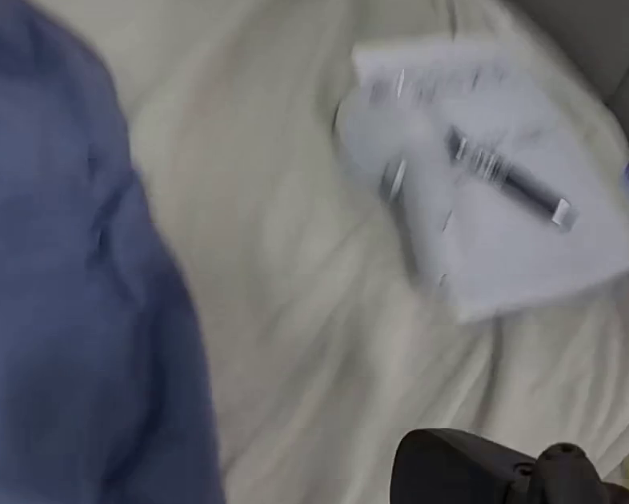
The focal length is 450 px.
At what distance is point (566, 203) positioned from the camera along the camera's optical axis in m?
0.283

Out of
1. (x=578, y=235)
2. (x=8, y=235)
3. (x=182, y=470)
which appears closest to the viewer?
(x=182, y=470)

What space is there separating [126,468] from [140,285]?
0.086 meters

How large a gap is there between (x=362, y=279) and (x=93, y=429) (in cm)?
15.1

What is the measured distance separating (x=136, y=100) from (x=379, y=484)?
0.262 m

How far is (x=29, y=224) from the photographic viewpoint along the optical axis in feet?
0.667

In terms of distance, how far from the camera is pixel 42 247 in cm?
20.0

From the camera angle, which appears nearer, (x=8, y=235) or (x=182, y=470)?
(x=182, y=470)

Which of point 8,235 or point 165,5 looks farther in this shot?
point 165,5

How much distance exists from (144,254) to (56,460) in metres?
0.107

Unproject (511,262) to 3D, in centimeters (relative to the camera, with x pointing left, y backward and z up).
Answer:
(-11.9, -26.1, -0.7)

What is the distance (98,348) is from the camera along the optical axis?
0.186 meters

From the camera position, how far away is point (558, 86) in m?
0.325

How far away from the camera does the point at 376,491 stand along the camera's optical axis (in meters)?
0.189

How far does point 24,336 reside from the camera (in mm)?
178

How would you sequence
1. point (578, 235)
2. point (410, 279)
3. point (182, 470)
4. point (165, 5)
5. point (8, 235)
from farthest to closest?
point (165, 5)
point (578, 235)
point (410, 279)
point (8, 235)
point (182, 470)

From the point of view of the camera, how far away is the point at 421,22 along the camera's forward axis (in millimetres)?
373

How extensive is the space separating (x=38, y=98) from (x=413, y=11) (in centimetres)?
32.8

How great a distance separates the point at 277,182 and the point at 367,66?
0.446 feet

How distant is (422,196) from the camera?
0.249m

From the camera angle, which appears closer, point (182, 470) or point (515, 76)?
point (182, 470)

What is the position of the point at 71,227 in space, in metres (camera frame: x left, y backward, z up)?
(0.124, -0.209, 0.012)

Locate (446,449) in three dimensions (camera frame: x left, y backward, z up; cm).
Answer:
(-3.3, -10.0, -4.5)
